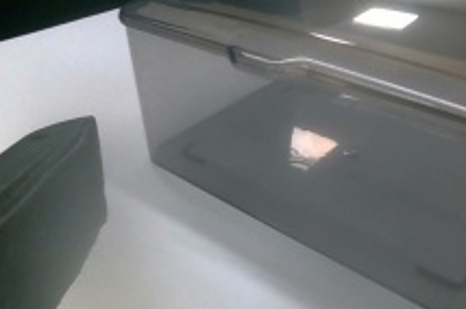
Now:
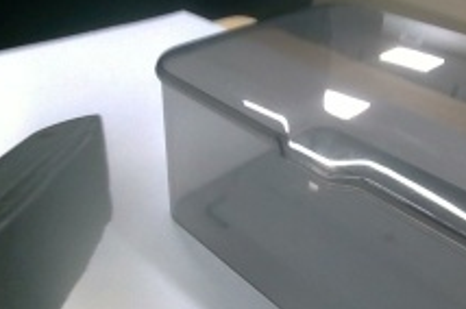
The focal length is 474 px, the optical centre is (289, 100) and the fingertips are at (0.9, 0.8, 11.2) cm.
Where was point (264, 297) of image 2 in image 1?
[243, 215]
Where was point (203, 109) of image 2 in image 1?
[167, 43]
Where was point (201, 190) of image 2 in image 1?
[178, 137]
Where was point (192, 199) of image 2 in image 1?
[170, 145]
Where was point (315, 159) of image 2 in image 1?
[264, 60]
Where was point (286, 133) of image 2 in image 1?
[239, 46]
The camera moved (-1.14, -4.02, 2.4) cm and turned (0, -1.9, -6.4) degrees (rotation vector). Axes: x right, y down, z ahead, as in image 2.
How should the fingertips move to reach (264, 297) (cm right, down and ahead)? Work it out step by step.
Match in image 1: (243, 215)
Lens distortion: small
Corrected for the turn = (243, 215) rotated by (0, 1.9, 6.4) degrees = (246, 210)
Parallax in y = 210 - 297 = -87 px
Pixels from centre = 210 - 100 = 110 px
Depth = (focal length * move down - pixels from centre * move ahead) / parallax = (474 * (-4.02) - 110 * 2.4) / (-87) = (-1905.48 - 264) / (-87) = -2169.48 / (-87) = 24.9 cm
Right of the camera = (x - centre x) * depth / focal length = (264 - 289) * 24.9 / 474 = -1.3 cm
Down from the camera = (y - centre y) * depth / focal length = (297 - 100) * 24.9 / 474 = 10.3 cm
From the fingertips = (right, down, depth) - fingertips = (-1.3, 10.3, 24.9) - (0.9, 0.8, 11.2) = (-2.2, 9.5, 13.7) cm
If I closed now, would that point be between the fingertips? no
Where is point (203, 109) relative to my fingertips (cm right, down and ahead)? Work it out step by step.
Match in image 1: (167, 43)
Lens distortion: small
Corrected for the turn = (167, 43) rotated by (0, 1.9, 6.4) degrees = (191, 31)
Parallax in y = 31 - 109 = -78 px
Pixels from centre = 31 - 100 = -69 px
Depth = (focal length * move down - pixels from centre * move ahead) / parallax = (474 * (-4.02) - (-69) * 2.4) / (-78) = (-1905.48 - (-165.6)) / (-78) = -1739.88 / (-78) = 22.3 cm
Right of the camera = (x - centre x) * depth / focal length = (203 - 289) * 22.3 / 474 = -4.0 cm
Down from the camera = (y - centre y) * depth / focal length = (109 - 100) * 22.3 / 474 = 0.4 cm
From the fingertips = (right, down, depth) - fingertips = (-4.0, 0.4, 22.3) - (0.9, 0.8, 11.2) = (-4.9, -0.4, 11.1) cm
If I closed now, would that point be between the fingertips? no
